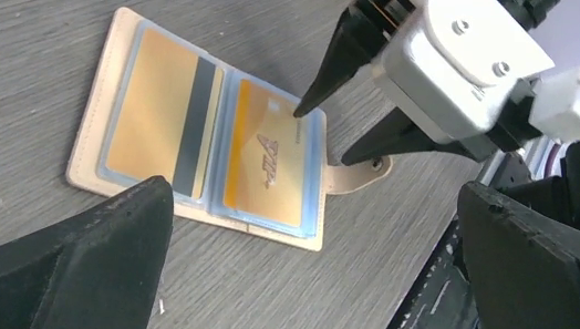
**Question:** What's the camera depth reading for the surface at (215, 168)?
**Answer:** 270 millimeters

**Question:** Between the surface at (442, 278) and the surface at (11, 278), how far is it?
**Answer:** 356 millimeters

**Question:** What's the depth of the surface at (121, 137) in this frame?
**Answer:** 242 millimeters

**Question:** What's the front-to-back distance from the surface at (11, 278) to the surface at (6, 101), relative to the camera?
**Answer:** 145 millimeters

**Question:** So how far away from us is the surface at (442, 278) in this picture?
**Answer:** 383 millimeters

